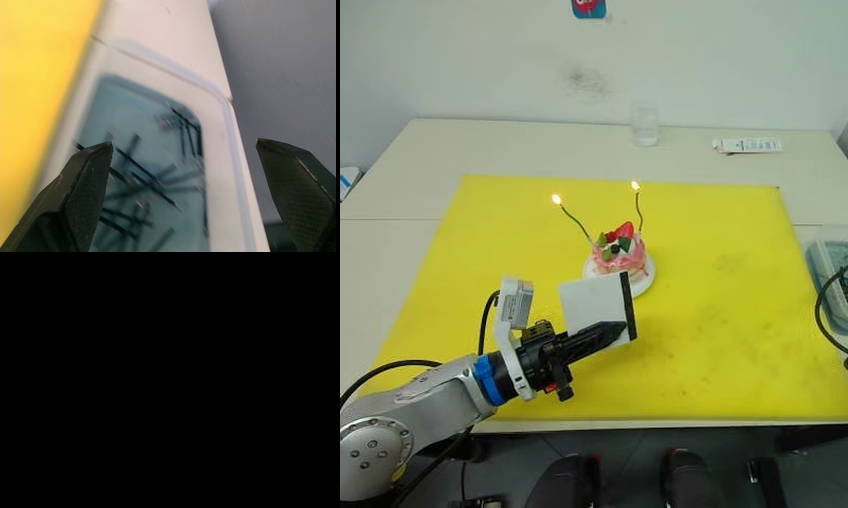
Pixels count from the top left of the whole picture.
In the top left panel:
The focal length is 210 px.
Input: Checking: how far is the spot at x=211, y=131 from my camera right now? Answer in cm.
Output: 25.8
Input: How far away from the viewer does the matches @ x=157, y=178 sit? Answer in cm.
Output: 18.2
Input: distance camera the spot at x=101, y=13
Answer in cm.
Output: 26.0
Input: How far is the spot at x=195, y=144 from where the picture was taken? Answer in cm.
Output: 23.2
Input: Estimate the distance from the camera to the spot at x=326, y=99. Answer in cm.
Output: 30.6
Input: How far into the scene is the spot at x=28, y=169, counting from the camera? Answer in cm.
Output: 13.3
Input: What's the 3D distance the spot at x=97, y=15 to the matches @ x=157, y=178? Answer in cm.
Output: 21.5
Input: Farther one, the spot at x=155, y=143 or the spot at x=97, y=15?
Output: spot at x=97, y=15
